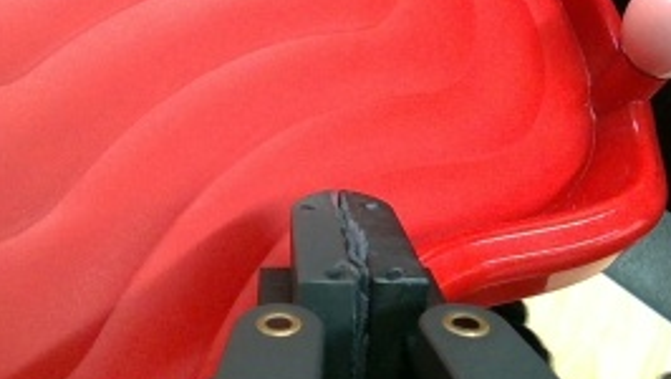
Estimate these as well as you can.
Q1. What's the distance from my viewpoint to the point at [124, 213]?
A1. Around 9.4 centimeters.

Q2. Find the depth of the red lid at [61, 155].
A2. Around 9.0 centimeters.

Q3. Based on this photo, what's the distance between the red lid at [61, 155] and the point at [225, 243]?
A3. I'd say 3.4 centimeters.

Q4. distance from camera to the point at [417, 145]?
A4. Depth: 13.8 centimeters.

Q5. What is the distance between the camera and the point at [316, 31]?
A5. I'd say 12.9 centimeters.

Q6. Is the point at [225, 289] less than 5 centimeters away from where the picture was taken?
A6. no

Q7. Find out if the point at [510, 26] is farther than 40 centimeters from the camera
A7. no

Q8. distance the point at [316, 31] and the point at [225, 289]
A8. ~6.3 centimeters

